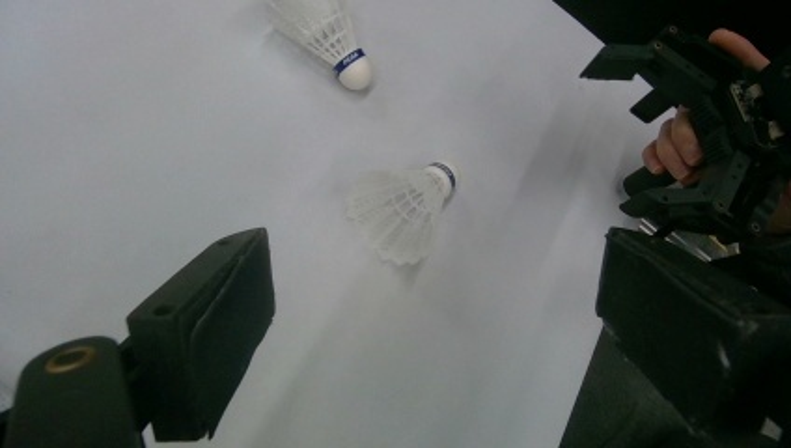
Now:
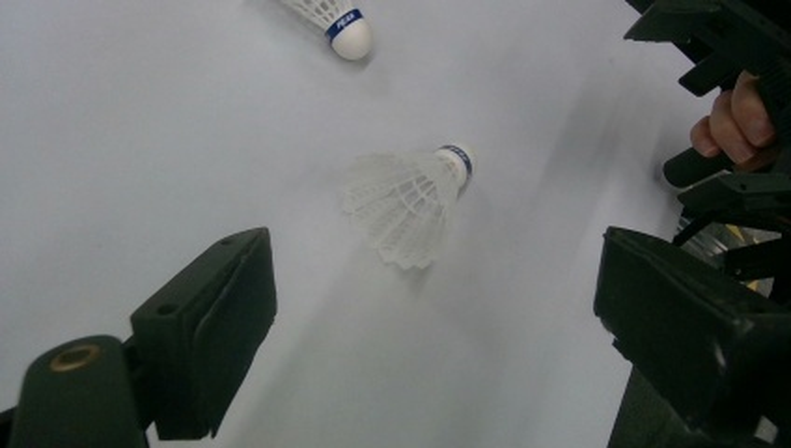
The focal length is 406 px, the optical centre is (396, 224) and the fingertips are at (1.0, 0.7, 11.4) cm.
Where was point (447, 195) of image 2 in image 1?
[434, 204]
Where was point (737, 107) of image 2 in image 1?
[675, 133]
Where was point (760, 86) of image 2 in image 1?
[690, 117]
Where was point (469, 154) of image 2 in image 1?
[453, 169]
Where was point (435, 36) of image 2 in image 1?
[426, 68]
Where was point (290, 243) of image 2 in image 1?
[300, 244]
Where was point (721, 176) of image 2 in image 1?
[652, 190]
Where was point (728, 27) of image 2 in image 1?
[662, 69]
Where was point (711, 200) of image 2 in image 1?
[645, 210]
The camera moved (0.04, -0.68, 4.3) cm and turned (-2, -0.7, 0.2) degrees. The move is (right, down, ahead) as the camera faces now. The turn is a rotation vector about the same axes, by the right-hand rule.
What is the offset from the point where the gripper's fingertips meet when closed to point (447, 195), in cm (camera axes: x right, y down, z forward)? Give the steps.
Match in image 1: (434, 204)
Lens distortion: small
Corrected for the turn = (434, 204) rotated by (2, 0.7, -0.2) degrees = (439, 190)
Disparity in x = 439 − 447 = -8 px, too small to triangulate
Depth by eye ≈ 23.1 cm
Right of the camera = (x − centre x) × depth / focal length = (447 − 396) × 23.1 / 406 = 2.9 cm
Down from the camera = (y − centre y) × depth / focal length = (195 − 224) × 23.1 / 406 = -1.7 cm
From the fingertips = (right, down, depth) − fingertips = (2.9, -1.7, 23.1) − (1.0, 0.7, 11.4) = (1.9, -2.4, 11.7) cm
Between the fingers? no
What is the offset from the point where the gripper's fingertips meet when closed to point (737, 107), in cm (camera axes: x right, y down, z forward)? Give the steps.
Match in image 1: (675, 133)
Lens distortion: small
Corrected for the turn = (675, 133) rotated by (2, 0.7, -0.2) degrees = (684, 116)
Disparity in x = 684 − 737 = -53 px
Pixels from centre = 684 − 396 = 288 px
Depth = (focal length × move right − pixels from centre × move ahead) / disparity = (406 × 0.04 − 288 × 4.3) / (-53) = (16.24 − 1238.4) / (-53) = -1222.16 / (-53) = 23.1 cm
Right of the camera ≈ 19.7 cm
Down from the camera ≈ -6.7 cm
From the fingertips = (right, down, depth) − fingertips = (19.7, -6.7, 23.1) − (1.0, 0.7, 11.4) = (18.7, -7.4, 11.7) cm
Between the fingers? no
